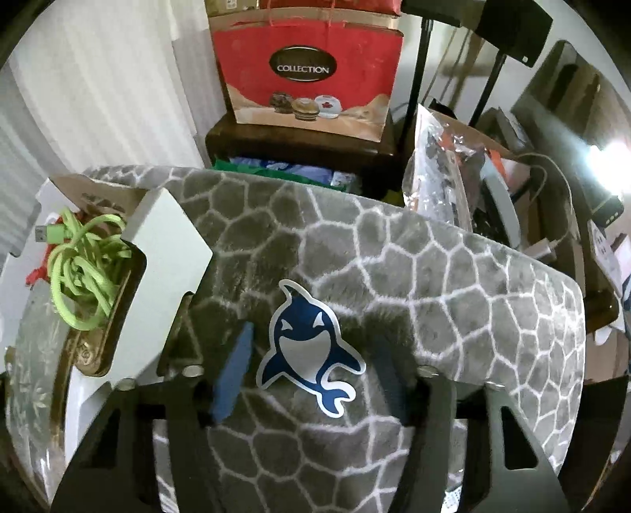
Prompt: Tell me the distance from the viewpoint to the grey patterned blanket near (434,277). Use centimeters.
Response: 13.2 cm.

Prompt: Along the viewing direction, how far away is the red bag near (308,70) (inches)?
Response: 12.8 in.

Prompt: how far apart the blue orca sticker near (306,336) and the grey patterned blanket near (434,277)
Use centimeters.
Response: 8.2 cm.

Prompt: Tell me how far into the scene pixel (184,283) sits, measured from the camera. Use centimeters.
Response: 11.4 cm.

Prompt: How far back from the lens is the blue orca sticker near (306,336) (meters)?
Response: 0.120 m.

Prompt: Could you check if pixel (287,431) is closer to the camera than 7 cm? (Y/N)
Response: N.

